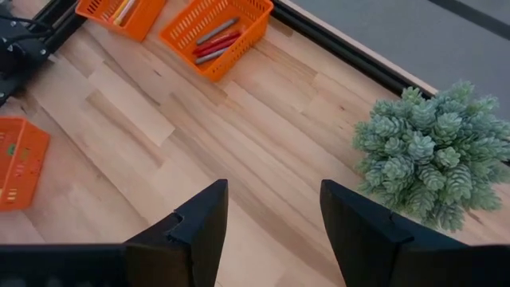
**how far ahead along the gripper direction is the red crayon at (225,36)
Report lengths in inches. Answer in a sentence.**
Along the gripper's pointing direction, the red crayon at (225,36) lies ahead of the fingertips by 14.9 inches.

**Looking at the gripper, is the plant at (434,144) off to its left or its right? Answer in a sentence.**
Relative to the gripper, the plant at (434,144) is on the right.

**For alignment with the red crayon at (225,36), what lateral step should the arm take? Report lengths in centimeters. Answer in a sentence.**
To line the gripper up with the red crayon at (225,36), it needs to move 5.8 centimeters to the left.

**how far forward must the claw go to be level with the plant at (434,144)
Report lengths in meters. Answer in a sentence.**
Ignoring sideways offset, the plant at (434,144) is ahead of the fingertips along the tool axis by 0.114 meters.

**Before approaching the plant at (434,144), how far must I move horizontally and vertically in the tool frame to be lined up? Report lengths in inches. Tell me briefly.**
Move 5.8 inches to the right and 0.9 inches down.

